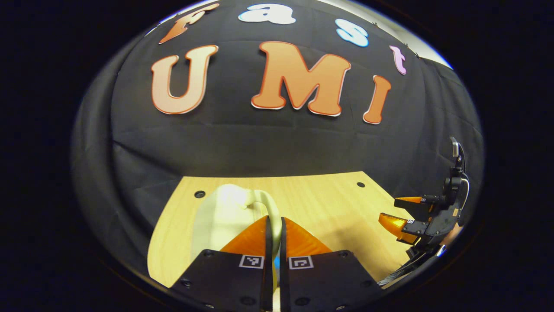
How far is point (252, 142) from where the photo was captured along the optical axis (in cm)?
54.8

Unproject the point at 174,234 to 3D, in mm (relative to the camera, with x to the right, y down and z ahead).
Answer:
(-353, 303, 299)

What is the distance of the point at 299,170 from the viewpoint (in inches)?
26.89

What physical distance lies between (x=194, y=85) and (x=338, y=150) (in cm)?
70.5

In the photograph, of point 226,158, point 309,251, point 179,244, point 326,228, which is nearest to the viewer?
point 309,251

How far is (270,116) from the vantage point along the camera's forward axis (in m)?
0.492

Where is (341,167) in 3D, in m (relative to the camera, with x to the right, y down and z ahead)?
(0.371, 0.066, 0.720)

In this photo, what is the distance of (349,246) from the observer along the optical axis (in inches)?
12.52

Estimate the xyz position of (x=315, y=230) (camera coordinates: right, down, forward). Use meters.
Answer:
(0.134, 0.287, 0.401)

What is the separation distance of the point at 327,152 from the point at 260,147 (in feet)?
1.070

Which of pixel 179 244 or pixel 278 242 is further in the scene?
pixel 179 244

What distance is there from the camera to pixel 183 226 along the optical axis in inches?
13.60

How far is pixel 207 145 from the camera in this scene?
516 mm

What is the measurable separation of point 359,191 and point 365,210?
0.498 ft

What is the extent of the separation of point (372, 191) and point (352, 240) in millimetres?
379

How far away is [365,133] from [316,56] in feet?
1.591

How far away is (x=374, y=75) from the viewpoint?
0.402m

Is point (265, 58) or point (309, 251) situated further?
point (265, 58)

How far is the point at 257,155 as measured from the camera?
589mm

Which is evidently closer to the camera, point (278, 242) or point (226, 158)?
point (278, 242)

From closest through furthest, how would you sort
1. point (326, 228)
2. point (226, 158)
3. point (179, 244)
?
1. point (179, 244)
2. point (326, 228)
3. point (226, 158)

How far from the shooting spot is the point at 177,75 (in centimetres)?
30.7

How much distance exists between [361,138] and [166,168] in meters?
1.021
